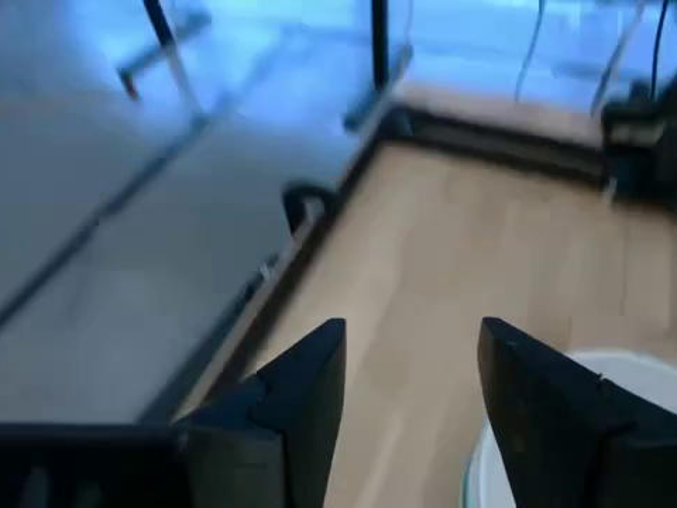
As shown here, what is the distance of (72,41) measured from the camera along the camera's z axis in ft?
9.993

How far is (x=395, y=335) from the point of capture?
47.3 cm

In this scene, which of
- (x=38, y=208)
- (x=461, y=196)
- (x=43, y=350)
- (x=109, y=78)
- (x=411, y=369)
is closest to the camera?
(x=411, y=369)

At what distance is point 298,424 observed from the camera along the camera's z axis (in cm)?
6.1

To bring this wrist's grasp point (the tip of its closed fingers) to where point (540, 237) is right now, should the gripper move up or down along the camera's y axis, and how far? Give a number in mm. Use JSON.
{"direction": "up", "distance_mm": 40}

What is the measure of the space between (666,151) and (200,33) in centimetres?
319.0

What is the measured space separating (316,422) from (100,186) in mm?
2298

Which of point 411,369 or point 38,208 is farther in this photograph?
point 38,208

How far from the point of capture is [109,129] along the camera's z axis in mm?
2375

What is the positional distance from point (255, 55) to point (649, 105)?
2.748 metres

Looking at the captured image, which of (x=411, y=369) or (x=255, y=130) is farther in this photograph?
(x=255, y=130)

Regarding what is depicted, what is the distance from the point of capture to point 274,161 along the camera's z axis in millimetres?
2097

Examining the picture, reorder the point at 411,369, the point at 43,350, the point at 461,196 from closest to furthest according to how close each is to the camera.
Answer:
1. the point at 411,369
2. the point at 461,196
3. the point at 43,350

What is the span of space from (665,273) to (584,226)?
101 millimetres

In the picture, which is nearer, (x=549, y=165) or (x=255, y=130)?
(x=549, y=165)

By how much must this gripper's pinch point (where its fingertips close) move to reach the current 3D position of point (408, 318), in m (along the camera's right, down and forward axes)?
(0.056, 0.048, 0.375)

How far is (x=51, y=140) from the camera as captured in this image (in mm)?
2363

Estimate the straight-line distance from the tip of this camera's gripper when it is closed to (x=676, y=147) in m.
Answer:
0.299

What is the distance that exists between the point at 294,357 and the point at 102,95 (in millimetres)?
2953

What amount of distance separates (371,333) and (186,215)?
1.605 meters

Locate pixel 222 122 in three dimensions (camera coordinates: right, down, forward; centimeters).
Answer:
(-57.5, -65.7, 233.0)

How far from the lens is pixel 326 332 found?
0.311 ft

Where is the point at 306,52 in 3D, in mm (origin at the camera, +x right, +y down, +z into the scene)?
(-183, -1187, 2723)

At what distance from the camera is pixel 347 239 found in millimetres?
562

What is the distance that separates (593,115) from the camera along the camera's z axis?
2.156 ft

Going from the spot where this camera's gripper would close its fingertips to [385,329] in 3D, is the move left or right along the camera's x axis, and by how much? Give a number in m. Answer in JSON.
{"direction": "right", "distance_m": 0.032}

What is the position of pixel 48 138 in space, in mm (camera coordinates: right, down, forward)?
(-1429, -569, 2365)
